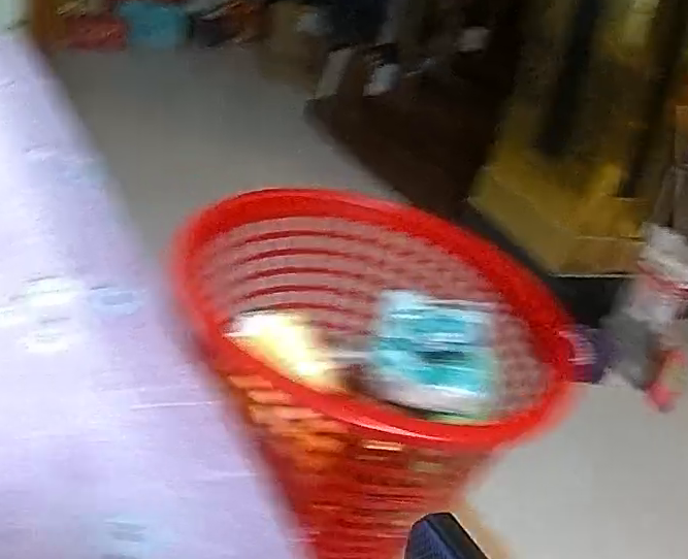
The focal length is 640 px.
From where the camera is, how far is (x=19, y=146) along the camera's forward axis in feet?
1.346

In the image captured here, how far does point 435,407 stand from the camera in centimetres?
26.9

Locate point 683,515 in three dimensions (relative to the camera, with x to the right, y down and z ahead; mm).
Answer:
(985, 589, 1488)

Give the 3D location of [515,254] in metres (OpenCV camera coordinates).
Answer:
(0.564, -0.087, 2.017)

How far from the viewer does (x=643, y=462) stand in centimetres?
160.9

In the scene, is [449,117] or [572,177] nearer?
[572,177]

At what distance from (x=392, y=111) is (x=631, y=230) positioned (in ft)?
4.437

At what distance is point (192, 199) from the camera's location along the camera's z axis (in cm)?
207.5

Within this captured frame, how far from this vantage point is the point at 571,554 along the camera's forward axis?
1.278 m

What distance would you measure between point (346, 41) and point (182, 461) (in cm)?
315.7

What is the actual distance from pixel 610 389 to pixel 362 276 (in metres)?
1.694

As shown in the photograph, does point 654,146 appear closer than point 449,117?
Yes

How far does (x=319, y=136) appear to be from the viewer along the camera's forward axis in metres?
2.918

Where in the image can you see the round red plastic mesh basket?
[381, 344]

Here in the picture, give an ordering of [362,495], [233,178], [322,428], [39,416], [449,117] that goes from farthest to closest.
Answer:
1. [449,117]
2. [233,178]
3. [362,495]
4. [322,428]
5. [39,416]

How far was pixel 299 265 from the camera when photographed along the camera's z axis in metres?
0.394

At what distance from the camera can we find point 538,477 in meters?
1.443

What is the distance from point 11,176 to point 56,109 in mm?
150
